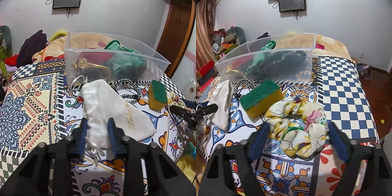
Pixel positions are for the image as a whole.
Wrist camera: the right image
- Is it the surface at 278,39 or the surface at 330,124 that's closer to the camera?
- the surface at 330,124
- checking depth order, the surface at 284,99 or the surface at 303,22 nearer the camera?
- the surface at 284,99
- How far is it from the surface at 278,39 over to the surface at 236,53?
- ~5.8in
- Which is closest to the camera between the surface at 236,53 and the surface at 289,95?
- the surface at 289,95
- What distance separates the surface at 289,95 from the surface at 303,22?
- ~59.6in
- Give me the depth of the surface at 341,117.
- ~4.9in
